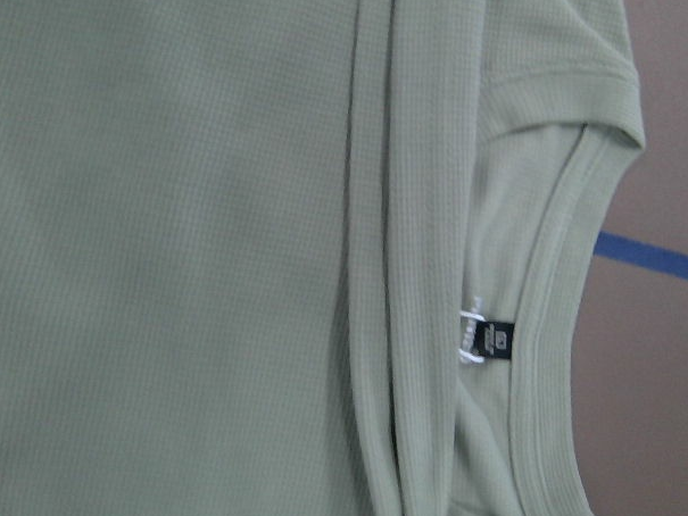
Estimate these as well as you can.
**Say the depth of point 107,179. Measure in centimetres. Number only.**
17.7

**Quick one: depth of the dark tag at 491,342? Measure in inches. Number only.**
7.9

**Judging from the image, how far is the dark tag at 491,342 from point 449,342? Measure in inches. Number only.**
0.8

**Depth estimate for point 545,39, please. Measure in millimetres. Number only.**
205

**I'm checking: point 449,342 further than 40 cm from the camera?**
Nope

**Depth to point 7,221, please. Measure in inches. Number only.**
6.7

